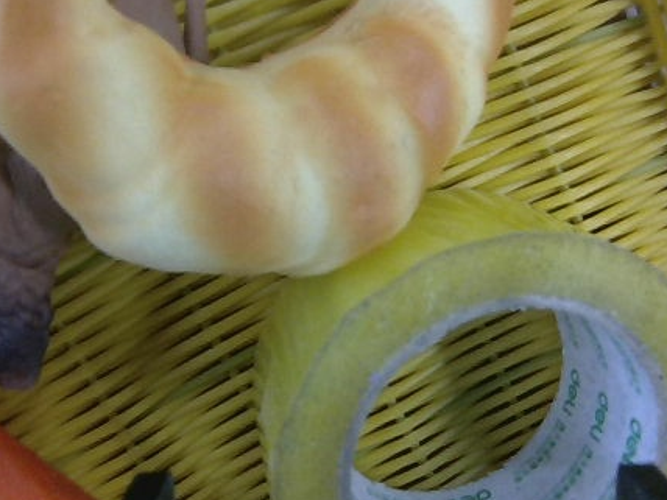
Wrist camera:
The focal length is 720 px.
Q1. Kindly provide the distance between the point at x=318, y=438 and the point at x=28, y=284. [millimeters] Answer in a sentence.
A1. The direct distance between the point at x=318, y=438 and the point at x=28, y=284 works out to 72 millimeters.

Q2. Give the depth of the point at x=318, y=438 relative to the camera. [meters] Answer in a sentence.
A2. The distance from the camera to the point at x=318, y=438 is 0.160 meters.

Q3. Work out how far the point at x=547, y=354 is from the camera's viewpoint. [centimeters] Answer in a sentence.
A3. The camera is separated from the point at x=547, y=354 by 22.6 centimeters.

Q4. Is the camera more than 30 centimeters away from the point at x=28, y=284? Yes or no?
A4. No

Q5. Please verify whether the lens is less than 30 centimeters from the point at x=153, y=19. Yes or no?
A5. Yes

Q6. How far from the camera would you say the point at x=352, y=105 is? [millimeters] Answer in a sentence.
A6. Measured from the camera, the point at x=352, y=105 is 146 millimeters away.

